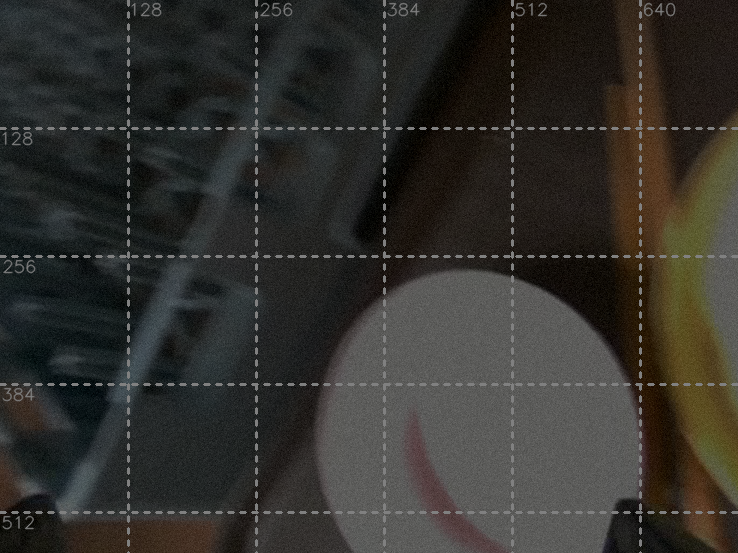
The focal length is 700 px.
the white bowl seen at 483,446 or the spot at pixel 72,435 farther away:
the spot at pixel 72,435
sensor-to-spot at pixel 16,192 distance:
52.2 centimeters
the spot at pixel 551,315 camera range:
24.8 centimeters
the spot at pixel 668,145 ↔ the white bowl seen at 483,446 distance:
13.7 centimeters
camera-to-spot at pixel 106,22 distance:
49.4 centimeters
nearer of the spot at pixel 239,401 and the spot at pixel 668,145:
the spot at pixel 668,145
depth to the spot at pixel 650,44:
28.4 centimeters
